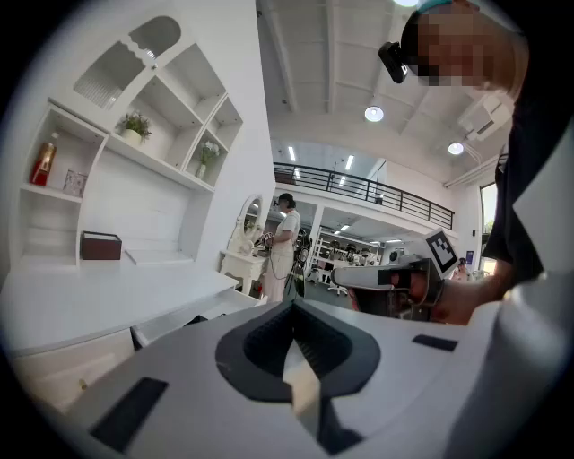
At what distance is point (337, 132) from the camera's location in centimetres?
416.6

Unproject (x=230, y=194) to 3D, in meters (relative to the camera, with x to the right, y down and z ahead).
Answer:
(-0.655, -0.391, 1.392)

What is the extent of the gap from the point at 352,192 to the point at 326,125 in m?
2.757

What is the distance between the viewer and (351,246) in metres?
3.745

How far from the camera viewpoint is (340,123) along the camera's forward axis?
4090mm

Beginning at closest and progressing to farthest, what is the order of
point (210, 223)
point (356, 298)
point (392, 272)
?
1. point (392, 272)
2. point (356, 298)
3. point (210, 223)

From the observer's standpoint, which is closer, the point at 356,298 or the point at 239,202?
the point at 356,298

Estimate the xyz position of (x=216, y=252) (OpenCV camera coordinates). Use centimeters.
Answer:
(-81.5, 24.5, 137.3)

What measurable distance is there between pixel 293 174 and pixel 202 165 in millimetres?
4003

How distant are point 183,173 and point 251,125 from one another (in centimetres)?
119.6

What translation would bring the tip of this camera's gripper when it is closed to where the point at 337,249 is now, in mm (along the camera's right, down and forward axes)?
(1404, 527, 3767)

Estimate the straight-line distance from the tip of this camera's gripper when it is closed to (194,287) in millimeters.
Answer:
656

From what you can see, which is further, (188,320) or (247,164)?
(247,164)

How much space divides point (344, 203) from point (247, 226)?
3.001 meters

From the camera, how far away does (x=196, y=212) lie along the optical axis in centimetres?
86.6

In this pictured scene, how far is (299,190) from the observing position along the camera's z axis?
4.054 m

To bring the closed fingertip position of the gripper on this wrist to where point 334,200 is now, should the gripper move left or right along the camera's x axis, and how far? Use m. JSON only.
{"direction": "right", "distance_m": 1.316}

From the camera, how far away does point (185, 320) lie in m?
0.425

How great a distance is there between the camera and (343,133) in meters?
4.136

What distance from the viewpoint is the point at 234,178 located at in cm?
136.9

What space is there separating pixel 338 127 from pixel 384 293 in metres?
5.808

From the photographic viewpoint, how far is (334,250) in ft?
12.555

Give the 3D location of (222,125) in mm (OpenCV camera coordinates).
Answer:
(-584, -907, 924)

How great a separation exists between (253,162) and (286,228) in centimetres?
98.1

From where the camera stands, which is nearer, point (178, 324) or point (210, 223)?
point (178, 324)

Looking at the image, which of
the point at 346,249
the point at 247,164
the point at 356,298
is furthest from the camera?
the point at 346,249

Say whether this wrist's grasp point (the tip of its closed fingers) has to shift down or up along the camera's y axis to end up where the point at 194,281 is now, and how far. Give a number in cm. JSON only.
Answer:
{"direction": "down", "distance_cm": 20.6}
